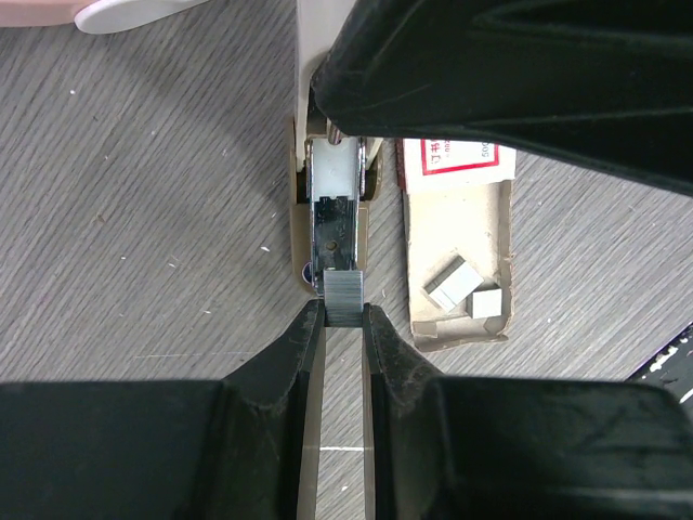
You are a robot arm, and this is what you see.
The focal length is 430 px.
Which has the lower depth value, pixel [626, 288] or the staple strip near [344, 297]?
staple strip near [344, 297]
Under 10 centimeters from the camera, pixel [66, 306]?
No.
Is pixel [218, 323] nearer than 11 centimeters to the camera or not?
No.
